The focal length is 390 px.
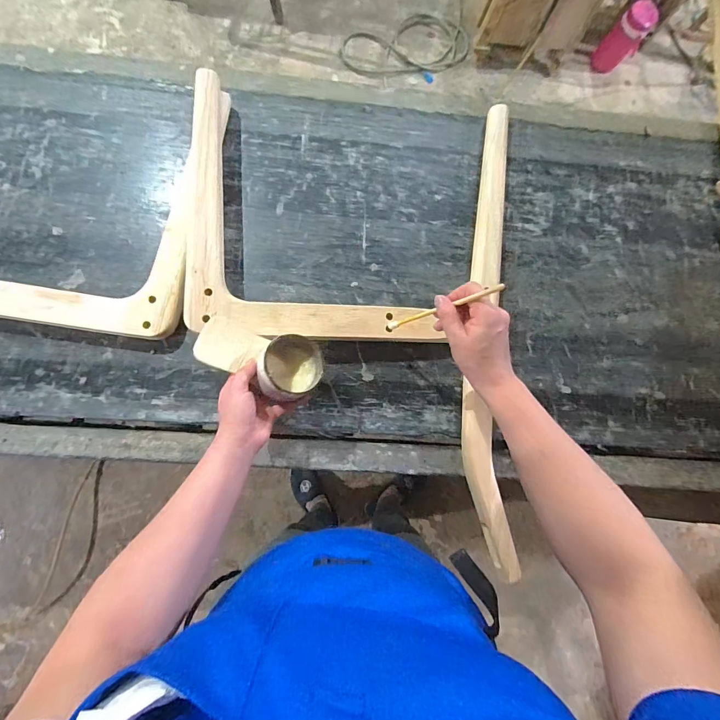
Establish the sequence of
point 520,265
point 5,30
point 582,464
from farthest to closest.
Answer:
point 5,30, point 520,265, point 582,464

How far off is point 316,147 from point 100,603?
0.69 meters

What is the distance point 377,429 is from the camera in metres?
0.60

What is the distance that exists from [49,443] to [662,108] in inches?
88.38

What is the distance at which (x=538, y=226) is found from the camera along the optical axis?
26.58 inches

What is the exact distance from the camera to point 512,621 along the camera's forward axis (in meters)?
1.26

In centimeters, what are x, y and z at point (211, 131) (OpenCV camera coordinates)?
(-22.7, -34.8, 58.8)

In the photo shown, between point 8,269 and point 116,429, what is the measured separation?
0.30m

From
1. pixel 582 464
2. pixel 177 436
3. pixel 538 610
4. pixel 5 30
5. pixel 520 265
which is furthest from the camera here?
pixel 5 30

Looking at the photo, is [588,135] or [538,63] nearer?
[588,135]

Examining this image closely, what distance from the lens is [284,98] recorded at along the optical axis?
67.2 cm

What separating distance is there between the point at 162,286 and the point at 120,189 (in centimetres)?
20.0

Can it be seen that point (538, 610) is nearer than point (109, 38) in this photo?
Yes

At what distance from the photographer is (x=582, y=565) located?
327 mm

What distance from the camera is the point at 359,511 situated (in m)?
1.23

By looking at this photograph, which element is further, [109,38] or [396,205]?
[109,38]

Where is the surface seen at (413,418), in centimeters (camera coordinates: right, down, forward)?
(8.4, 9.3, 60.8)

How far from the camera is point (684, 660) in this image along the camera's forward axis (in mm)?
249

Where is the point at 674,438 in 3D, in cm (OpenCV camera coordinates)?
(52.7, 13.2, 64.6)

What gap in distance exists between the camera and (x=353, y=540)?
1.421 feet

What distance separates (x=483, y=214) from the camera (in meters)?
0.64

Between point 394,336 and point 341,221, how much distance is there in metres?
0.22

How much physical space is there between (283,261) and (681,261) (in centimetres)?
68.9
